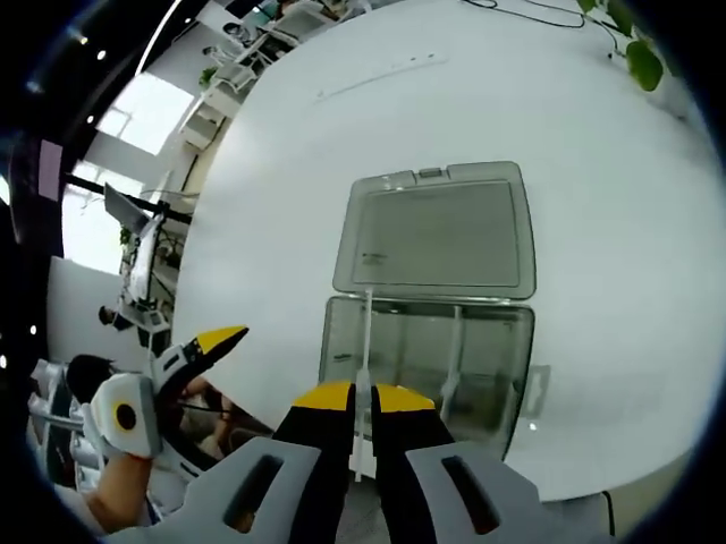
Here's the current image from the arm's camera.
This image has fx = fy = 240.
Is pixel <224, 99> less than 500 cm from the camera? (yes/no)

yes

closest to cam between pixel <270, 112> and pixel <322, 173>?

pixel <322, 173>

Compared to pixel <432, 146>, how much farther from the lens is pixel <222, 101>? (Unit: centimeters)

206.6

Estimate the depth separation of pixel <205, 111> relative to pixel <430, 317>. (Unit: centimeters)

257.0

